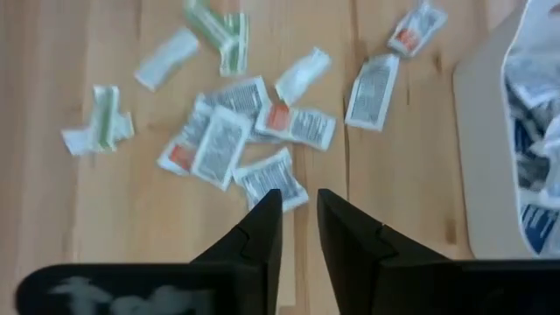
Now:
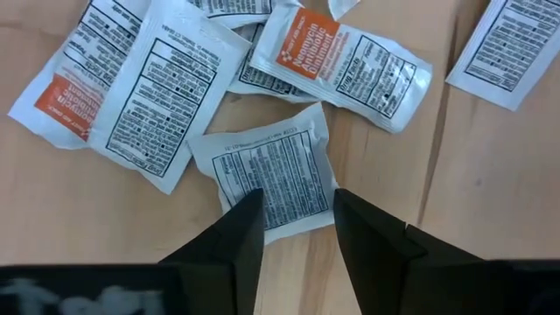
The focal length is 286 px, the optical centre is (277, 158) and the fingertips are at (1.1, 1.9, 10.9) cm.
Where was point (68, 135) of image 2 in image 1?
[181, 169]
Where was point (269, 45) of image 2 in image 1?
[261, 120]
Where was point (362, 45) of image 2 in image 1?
[301, 115]
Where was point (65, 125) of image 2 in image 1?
[180, 165]
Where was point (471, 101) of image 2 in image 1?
[358, 130]
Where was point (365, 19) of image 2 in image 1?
[302, 103]
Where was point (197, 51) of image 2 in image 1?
[233, 126]
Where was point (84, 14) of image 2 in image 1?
[188, 118]
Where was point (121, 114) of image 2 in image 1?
[204, 156]
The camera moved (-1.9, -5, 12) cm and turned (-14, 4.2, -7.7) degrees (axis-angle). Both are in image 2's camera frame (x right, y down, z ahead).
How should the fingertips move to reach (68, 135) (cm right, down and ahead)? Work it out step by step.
Match in image 1: (181, 169)
Lens distortion: small
Corrected for the turn = (181, 169) rotated by (14, -4.2, 7.7) degrees = (158, 82)
Disparity in x = 158 − 68 = 90 px
Pixels from centre = 158 − 277 = -119 px
Depth = (focal length × move right − pixels from centre × move ahead) / disparity = (286 × (-1.9) − (-119) × 12) / 90 = (-543.4 − (-1428)) / 90 = 884.6 / 90 = 9.8 cm
Right of the camera = (x − centre x) × depth / focal length = (68 − 277) × 9.8 / 286 = -7.2 cm
Down from the camera = (y − centre y) × depth / focal length = (135 − 158) × 9.8 / 286 = -0.8 cm
Offset = (right, down, depth) − fingertips = (-7.2, -0.8, 9.8) − (1.1, 1.9, 10.9) = (-8.3, -2.7, -1.1) cm
Between the fingers? no
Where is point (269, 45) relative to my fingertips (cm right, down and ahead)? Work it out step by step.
Match in image 1: (261, 120)
Lens distortion: small, but the shift is too small to rely on once the turn is undone
Depth by eye ≈ 9.5 cm
Right of the camera = (x − centre x) × depth / focal length = (269 − 277) × 9.5 / 286 = -0.3 cm
Down from the camera = (y − centre y) × depth / focal length = (45 − 158) × 9.5 / 286 = -3.8 cm
Offset = (right, down, depth) − fingertips = (-0.3, -3.8, 9.5) − (1.1, 1.9, 10.9) = (-1.4, -5.7, -1.4) cm
Between the fingers? no
